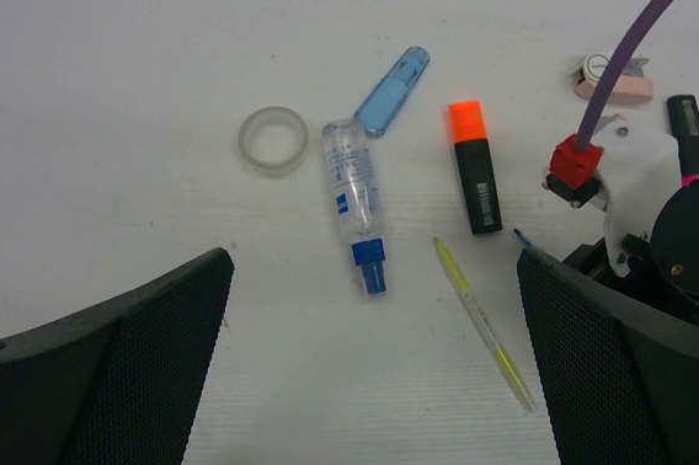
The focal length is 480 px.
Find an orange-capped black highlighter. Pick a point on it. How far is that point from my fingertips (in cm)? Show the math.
Where the fingertips would meet: pixel (368, 284), depth ≈ 14.8 cm
Orange-capped black highlighter: pixel (474, 167), depth ≈ 37.0 cm
Ahead = object depth - fingertip depth = 37.0 - 14.8 = 22.2 cm
Right of the fingertips ≈ 6.9 cm
Down from the fingertips ≈ -5.3 cm
Straight-line distance = √(ahead² + right² + down²) = √(22.2² + 6.9² + (-5.3)²) = 23.8 cm
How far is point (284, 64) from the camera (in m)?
0.384
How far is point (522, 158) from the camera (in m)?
0.392
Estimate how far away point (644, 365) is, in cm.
7.9
